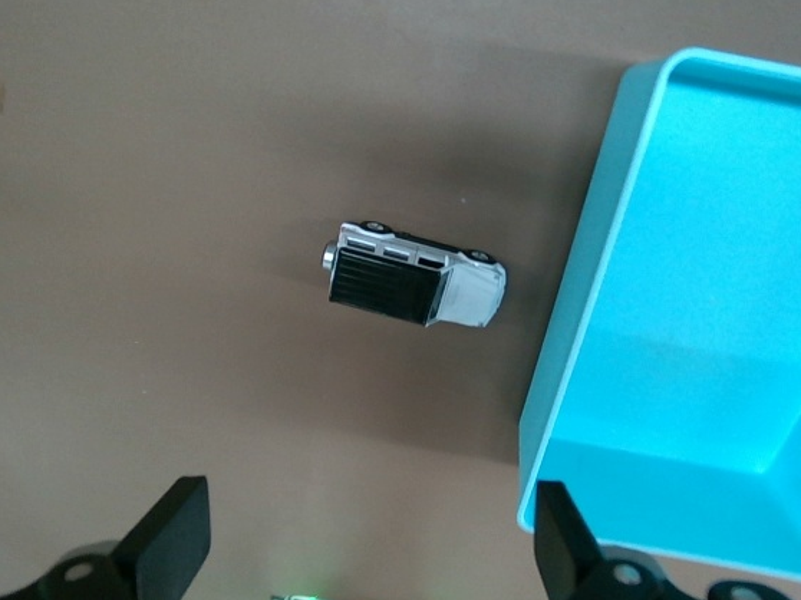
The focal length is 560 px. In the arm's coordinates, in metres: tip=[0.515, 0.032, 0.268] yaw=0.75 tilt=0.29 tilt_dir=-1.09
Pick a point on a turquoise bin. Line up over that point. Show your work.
Turquoise bin: pixel (695, 411)
Where the gripper would land: (424, 231)
Error right in the image: about 0.225 m
Error up in the image: about -0.151 m
Image right, in the arm's axes = (cos(yaw), sin(yaw)) = (cos(0.75), sin(0.75)) = (0.732, 0.682)
Image up, in the arm's axes = (-sin(yaw), cos(yaw)) = (-0.682, 0.732)
Move = error right * image right + error up * image up = 0.225 * (0.732, 0.682) + (-0.151) * (-0.682, 0.732) = (0.268, 0.043) m
Goal = tip + move = (0.515, 0.032) + (0.268, 0.043) = (0.783, 0.075) m
Length of the move = sqrt(0.268^2 + 0.043^2) = 0.271 m
Lined up before the move (within 0.02 m)? 0.271 >= 0.02, so no
